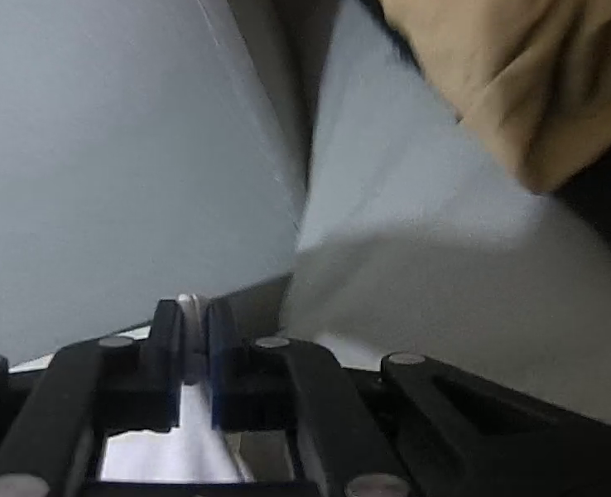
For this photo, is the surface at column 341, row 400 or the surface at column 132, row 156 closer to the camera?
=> The surface at column 341, row 400 is closer.
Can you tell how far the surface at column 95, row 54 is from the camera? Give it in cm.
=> I'd estimate 29.2 cm.
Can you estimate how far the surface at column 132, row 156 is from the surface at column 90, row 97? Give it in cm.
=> approx 4.4 cm
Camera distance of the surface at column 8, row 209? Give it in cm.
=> I'd estimate 30.4 cm.
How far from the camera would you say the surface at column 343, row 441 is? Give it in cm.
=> 7.2 cm, roughly.
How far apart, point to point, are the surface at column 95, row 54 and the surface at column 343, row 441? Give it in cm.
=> About 27.6 cm.
